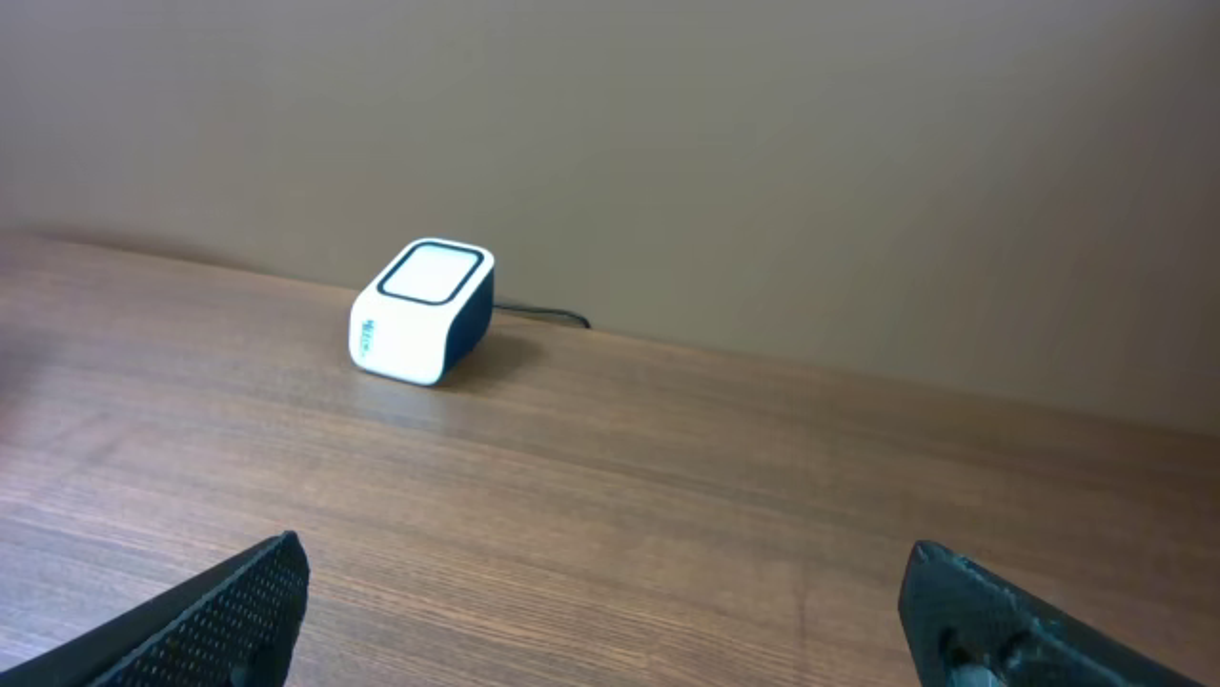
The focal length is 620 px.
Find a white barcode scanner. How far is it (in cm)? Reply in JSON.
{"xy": [422, 308], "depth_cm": 49.7}
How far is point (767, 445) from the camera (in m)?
0.480
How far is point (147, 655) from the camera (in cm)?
6.3
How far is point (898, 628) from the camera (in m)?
0.330
